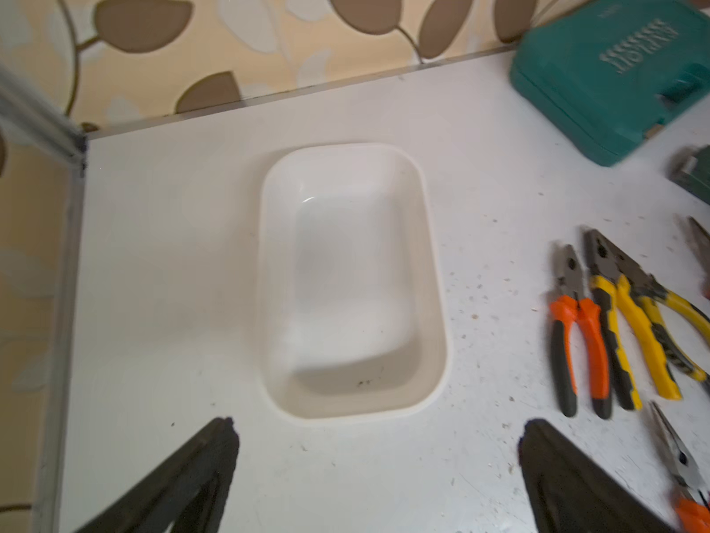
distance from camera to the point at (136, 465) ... 29.4 cm
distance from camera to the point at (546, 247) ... 32.5 cm
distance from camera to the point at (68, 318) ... 37.2 cm
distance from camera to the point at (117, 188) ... 39.7 cm
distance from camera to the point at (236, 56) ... 39.8 cm
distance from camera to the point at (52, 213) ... 41.1 cm
